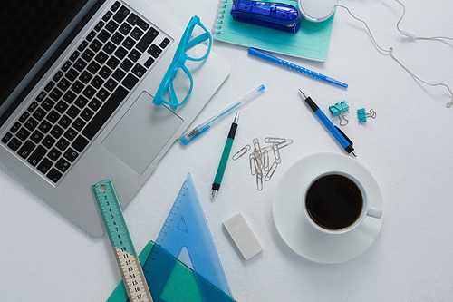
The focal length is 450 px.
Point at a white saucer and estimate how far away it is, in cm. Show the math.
Position in the image: (303, 228)
Endpoints: (300, 160), (346, 260)
Span in pixels = √((346 - 300)² + (260 - 160)²) = 110 px
Real span ≈ 15.0 cm
Depth = focal length · real span / span in pixels = 450 · 15.0 / 110 = 61.4 cm
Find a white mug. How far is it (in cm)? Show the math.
Position in the image: (360, 216)
Endpoints: (303, 195), (381, 213)
Span in pixels = √((381 - 303)² + (213 - 195)²) = 80 px
Real span ≈ 10.1 cm
Depth = focal length · real span / span in pixels = 450 · 10.1 / 80 = 56.8 cm
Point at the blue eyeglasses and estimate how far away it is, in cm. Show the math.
Position in the image: (181, 65)
Endpoints: (165, 103), (199, 19)
Span in pixels = √((199 - 165)² + (103 - 19)²) = 91 px
Real span ≈ 12.5 cm
Depth = focal length · real span / span in pixels = 450 · 12.5 / 91 = 61.8 cm
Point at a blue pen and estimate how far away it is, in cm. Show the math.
Position in the image: (295, 67)
Endpoints: (248, 50), (347, 86)
Span in pixels = √((347 - 248)² + (86 - 50)²) = 105 px
Real span ≈ 15.2 cm
Depth = focal length · real span / span in pixels = 450 · 15.2 / 105 = 65.1 cm
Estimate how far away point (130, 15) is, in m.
0.62
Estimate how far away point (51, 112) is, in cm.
61.3
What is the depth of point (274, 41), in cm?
64.9
